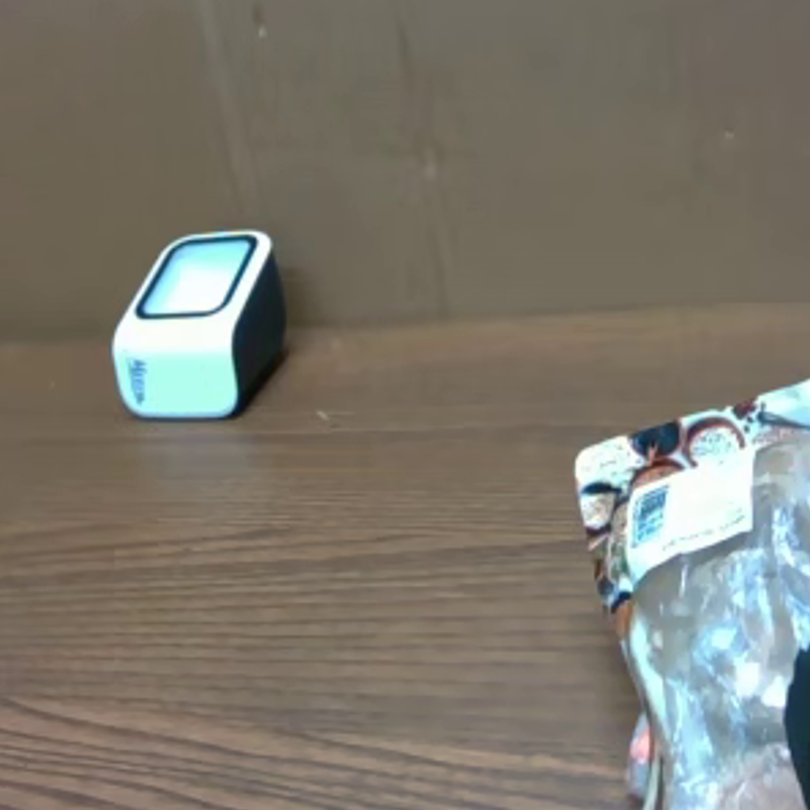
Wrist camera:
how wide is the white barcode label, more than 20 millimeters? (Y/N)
Y
